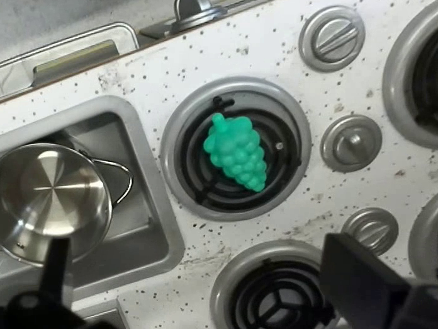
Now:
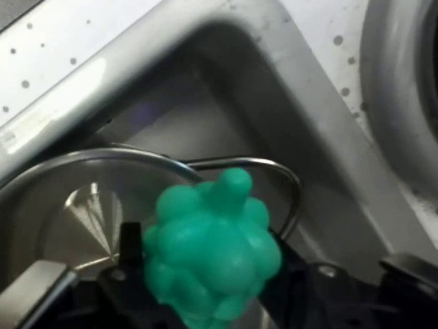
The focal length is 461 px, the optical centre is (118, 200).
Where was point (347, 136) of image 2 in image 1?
[150, 165]
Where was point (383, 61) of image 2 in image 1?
[166, 143]
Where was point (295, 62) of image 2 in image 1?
[136, 134]
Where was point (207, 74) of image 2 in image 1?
[112, 122]
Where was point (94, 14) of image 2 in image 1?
[68, 96]
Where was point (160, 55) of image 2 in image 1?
[88, 118]
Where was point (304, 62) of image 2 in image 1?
[140, 135]
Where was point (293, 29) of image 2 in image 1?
[138, 122]
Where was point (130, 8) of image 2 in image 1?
[81, 97]
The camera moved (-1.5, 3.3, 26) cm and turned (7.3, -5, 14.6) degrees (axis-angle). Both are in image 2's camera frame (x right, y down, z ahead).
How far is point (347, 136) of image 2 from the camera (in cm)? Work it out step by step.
Same point in image 1: (150, 165)
Lens distortion: small
With the camera's turn undone = (150, 165) rotated by (-7.3, 5, -14.6) degrees = (188, 211)
Parallax in x = 188 - 347 = -159 px
Pixels from centre = 188 - 118 = 70 px
Depth = (focal length * move right - pixels from centre * move ahead) / parallax = (461 * (-1.5) - 70 * 26) / (-159) = (-691.5 - 1820) / (-159) = -2511.5 / (-159) = 15.8 cm
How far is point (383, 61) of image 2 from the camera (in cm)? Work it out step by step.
Same point in image 1: (166, 143)
Lens distortion: small
With the camera's turn undone = (166, 143) rotated by (-7.3, 5, -14.6) degrees = (198, 186)
Parallax in x = 198 - 383 = -185 px
Pixels from centre = 198 - 118 = 80 px
Depth = (focal length * move right - pixels from centre * move ahead) / parallax = (461 * (-1.5) - 80 * 26) / (-185) = (-691.5 - 2080) / (-185) = -2771.5 / (-185) = 15.0 cm
